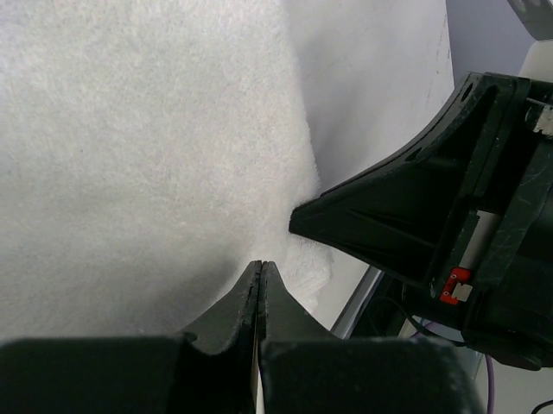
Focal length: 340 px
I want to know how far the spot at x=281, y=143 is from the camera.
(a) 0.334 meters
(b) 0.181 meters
(b)

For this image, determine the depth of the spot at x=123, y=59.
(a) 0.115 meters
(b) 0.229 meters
(a)

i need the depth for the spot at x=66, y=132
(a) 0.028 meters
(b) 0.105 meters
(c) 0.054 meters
(b)

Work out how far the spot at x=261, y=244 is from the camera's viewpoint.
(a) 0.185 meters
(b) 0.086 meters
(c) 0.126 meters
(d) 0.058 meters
(a)

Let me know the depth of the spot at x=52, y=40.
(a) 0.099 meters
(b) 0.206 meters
(a)

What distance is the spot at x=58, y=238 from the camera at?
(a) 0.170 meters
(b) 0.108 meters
(b)

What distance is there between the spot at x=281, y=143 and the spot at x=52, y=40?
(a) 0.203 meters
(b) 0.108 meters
(b)

